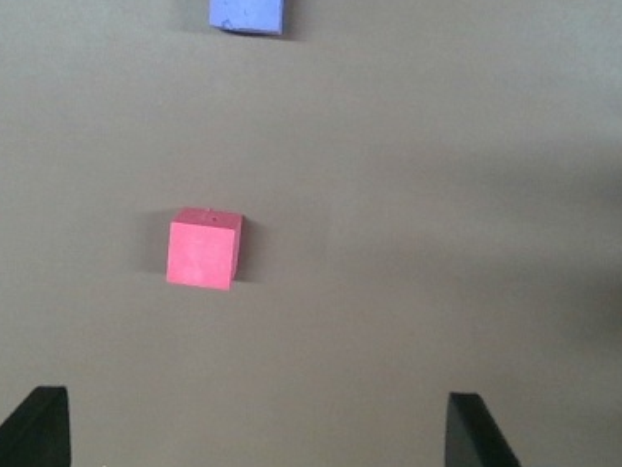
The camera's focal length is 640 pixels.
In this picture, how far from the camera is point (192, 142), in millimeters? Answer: 621
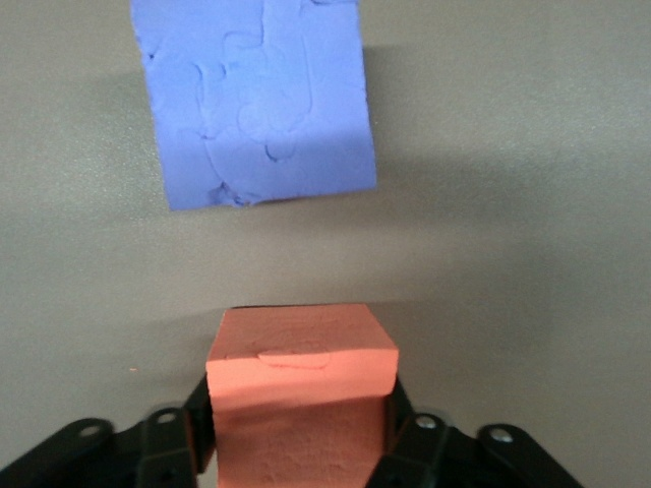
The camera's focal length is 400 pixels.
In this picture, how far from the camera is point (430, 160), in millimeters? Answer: 170
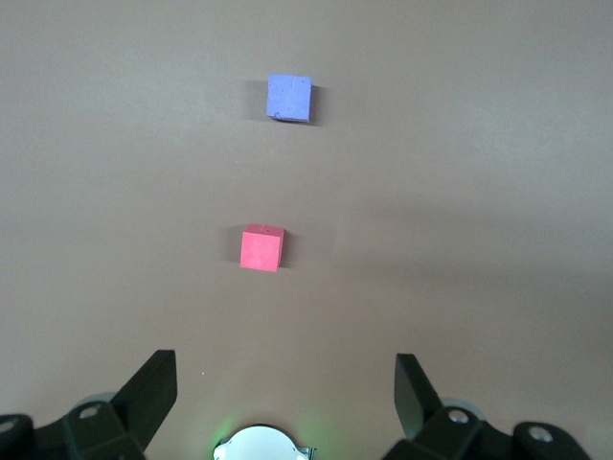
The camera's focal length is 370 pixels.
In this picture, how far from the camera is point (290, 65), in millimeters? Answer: 578
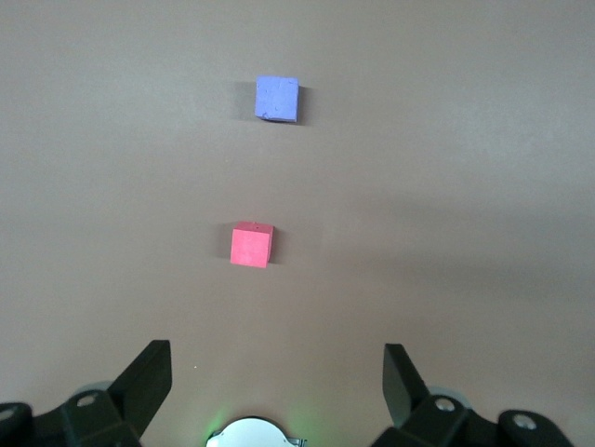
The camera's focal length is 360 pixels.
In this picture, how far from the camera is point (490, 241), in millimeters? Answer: 633
